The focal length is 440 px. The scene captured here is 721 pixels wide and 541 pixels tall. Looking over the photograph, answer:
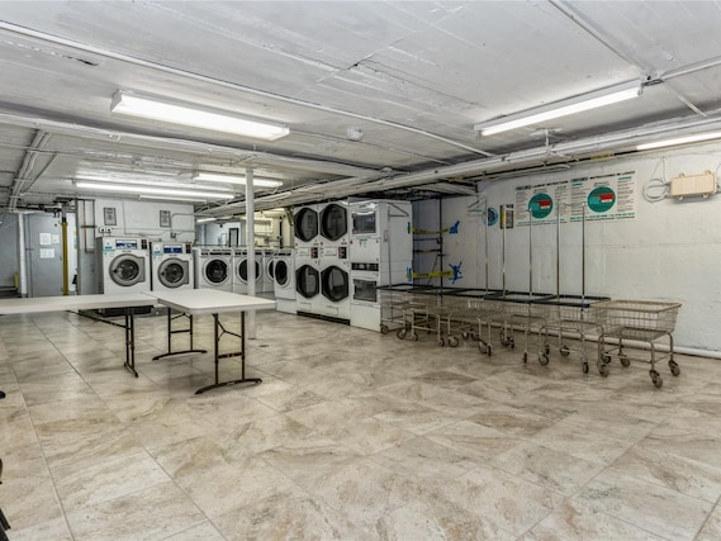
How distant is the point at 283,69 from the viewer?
303 cm

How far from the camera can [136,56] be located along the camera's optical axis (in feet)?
9.14

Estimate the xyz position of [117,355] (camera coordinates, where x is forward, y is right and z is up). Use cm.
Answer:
(554, -307, -107)

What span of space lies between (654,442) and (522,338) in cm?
345

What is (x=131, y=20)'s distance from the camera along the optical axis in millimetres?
2365

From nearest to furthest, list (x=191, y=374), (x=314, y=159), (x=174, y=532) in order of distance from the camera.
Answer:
1. (x=174, y=532)
2. (x=191, y=374)
3. (x=314, y=159)

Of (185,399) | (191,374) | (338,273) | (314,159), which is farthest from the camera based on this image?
(338,273)

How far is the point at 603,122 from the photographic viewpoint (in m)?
4.49

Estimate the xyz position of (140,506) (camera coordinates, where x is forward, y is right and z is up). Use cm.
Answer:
(228, -114, -122)

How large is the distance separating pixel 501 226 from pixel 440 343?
2.30 meters

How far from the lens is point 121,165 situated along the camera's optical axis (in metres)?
6.11

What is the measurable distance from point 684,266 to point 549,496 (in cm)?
425

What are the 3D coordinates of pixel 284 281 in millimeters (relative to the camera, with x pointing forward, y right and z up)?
(9292, -1602, -240)

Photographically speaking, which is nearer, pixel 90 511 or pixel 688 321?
pixel 90 511

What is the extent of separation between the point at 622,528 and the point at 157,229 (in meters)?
9.95

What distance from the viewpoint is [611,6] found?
7.70 ft

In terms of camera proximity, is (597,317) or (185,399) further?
(597,317)

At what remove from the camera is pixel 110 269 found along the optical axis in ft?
27.9

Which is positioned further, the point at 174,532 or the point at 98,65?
the point at 98,65

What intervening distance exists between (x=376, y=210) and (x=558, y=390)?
12.6ft

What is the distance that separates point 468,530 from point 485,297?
3804mm

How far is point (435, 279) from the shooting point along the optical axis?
322 inches

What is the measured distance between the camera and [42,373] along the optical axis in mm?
4752
